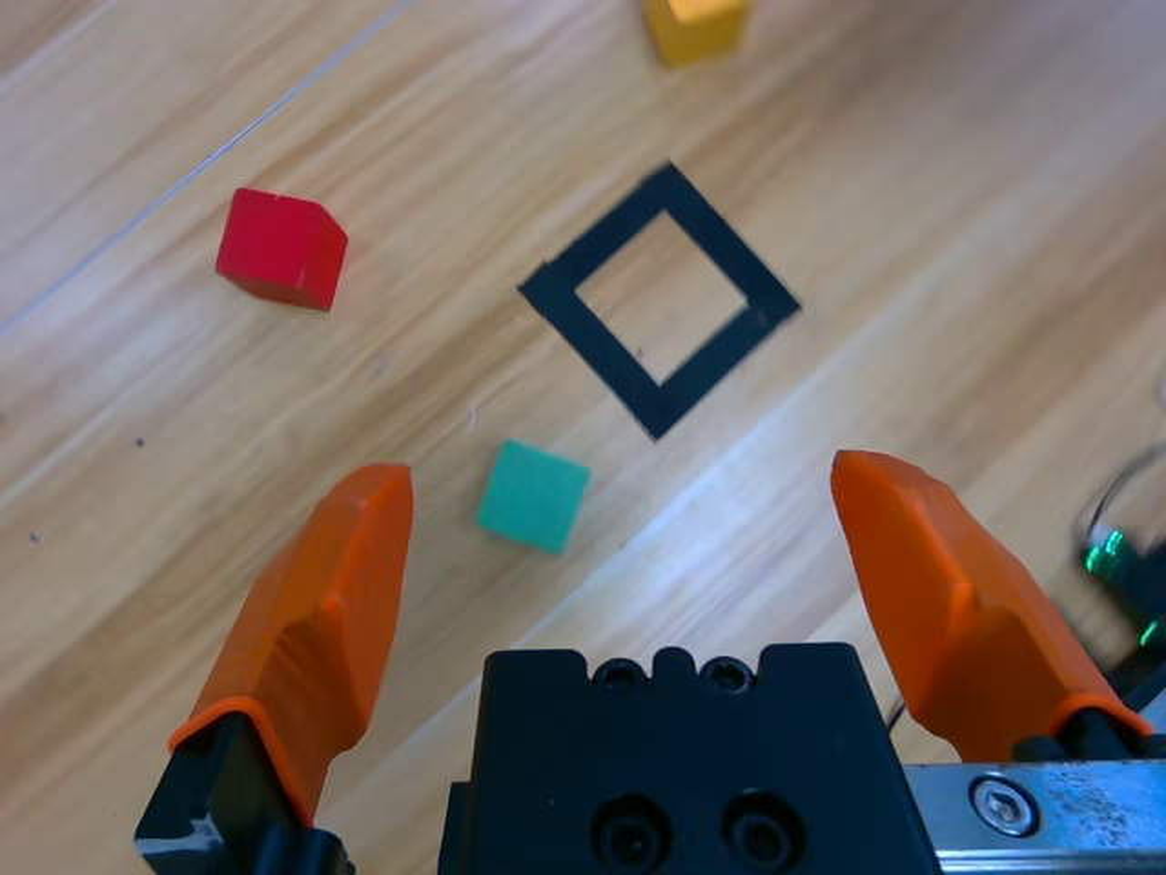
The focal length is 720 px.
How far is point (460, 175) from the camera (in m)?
0.362
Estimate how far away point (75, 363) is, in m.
0.351
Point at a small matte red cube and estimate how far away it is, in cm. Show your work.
Position in the image: (281, 250)
Endpoints: (270, 300), (294, 199)
Apparent span = √((294 − 270)² + (300 − 199)²) = 104 px
True span ≈ 4.9 cm
Depth = focal length × true span / apparent span = 720 × 4.9 / 104 = 33.9 cm
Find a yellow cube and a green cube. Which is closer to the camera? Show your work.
Yellow cube: pixel (689, 28), depth ≈ 33.9 cm
Green cube: pixel (536, 487), depth ≈ 30.7 cm
Comparison: 30.7 < 33.9
Closer to the camera: green cube
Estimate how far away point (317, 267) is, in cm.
32.8
